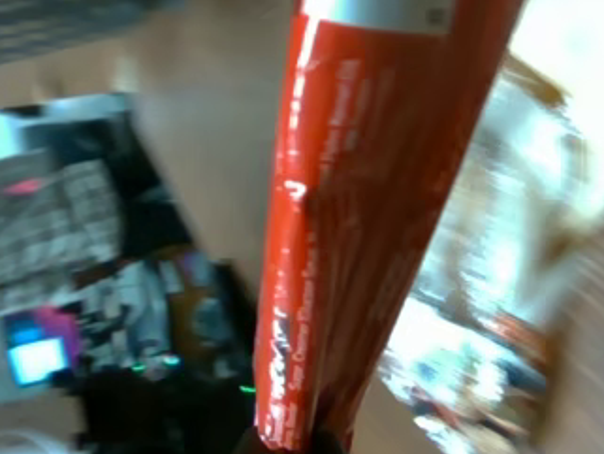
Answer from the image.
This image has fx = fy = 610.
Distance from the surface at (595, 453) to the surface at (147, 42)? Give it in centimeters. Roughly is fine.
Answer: It comes to 61 centimeters.
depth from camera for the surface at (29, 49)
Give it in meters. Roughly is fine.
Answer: About 0.46 meters from the camera.
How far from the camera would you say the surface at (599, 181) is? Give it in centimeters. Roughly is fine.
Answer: About 16 centimeters from the camera.
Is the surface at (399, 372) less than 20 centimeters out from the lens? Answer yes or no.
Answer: No.
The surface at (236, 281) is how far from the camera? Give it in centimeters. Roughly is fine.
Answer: Approximately 56 centimeters.
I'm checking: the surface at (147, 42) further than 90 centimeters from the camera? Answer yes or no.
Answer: No.
